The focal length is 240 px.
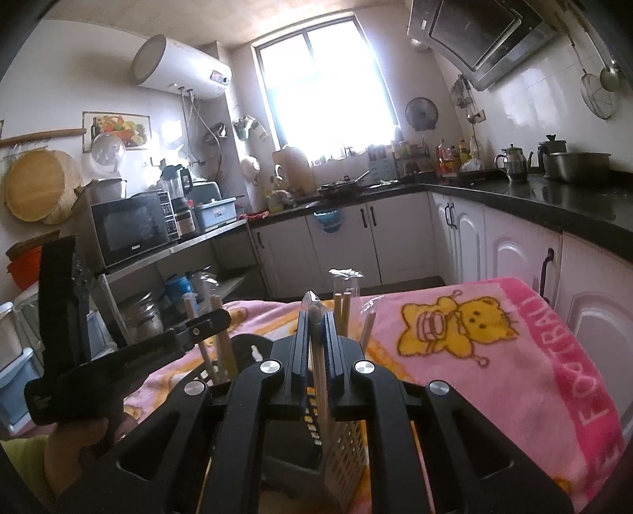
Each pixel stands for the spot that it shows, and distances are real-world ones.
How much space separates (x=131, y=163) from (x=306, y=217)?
4.114 feet

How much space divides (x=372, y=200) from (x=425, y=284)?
65.7 centimetres

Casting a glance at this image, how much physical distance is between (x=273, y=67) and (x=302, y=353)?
9.097 ft

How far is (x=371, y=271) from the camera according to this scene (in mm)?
1639

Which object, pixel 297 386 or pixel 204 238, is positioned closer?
pixel 297 386

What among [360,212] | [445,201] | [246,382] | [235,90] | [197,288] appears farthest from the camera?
[235,90]

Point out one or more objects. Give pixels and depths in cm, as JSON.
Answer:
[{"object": "white perforated holder", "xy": [348, 455], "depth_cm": 13.6}, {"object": "microwave", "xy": [135, 229], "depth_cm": 84.1}]

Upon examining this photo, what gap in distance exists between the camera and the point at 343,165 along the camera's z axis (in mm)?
1991

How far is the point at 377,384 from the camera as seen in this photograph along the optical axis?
2.73 inches

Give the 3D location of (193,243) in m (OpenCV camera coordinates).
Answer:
(-0.629, -0.086, 1.154)

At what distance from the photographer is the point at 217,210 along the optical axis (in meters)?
1.480

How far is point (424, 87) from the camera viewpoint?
60.69 inches

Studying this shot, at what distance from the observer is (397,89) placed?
1.629 meters

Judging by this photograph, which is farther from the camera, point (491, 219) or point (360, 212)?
point (360, 212)

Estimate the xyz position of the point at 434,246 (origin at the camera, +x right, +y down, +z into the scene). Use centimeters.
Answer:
(79.9, -8.8, 146.8)

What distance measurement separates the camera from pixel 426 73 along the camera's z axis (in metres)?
1.489

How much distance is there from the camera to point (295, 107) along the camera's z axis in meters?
2.003

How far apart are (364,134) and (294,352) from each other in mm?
2206
